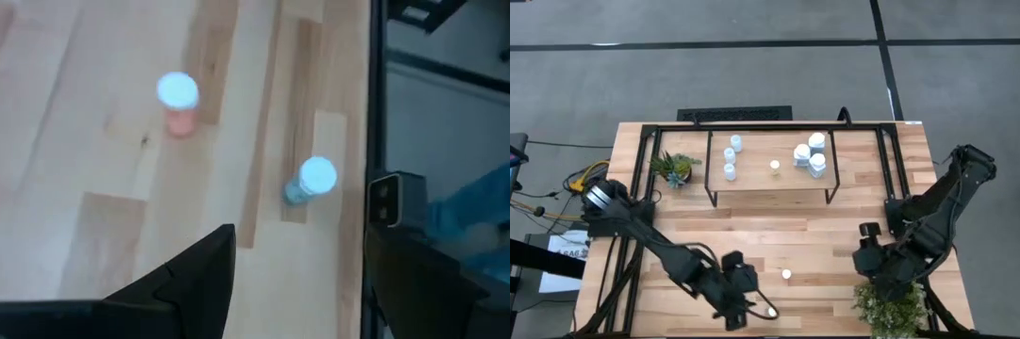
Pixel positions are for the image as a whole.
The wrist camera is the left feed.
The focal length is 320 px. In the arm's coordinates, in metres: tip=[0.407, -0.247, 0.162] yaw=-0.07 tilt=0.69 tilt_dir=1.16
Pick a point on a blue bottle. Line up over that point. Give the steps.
Blue bottle: pixel (313, 179)
Going straight down, the gripper lands at: (231, 263)
Error right in the image ≈ 0.046 m
Error up in the image ≈ 0.054 m
Image right, in the arm's axes = (cos(yaw), sin(yaw)) = (cos(-0.07), sin(-0.07)) = (0.998, -0.070)
Image up, in the arm's axes = (-sin(yaw), cos(yaw)) = (0.070, 0.998)
Move = error right × image right + error up × image up = 0.046 × (0.998, -0.070) + 0.054 × (0.070, 0.998) = (0.050, 0.051) m
Target = tip + move = (0.407, -0.247) + (0.050, 0.051) = (0.457, -0.196) m
Length of the move = √(0.050² + 0.051²) = 0.071 m
Lined up before moving (within 0.02 m)? 0.071 ≥ 0.02, so no
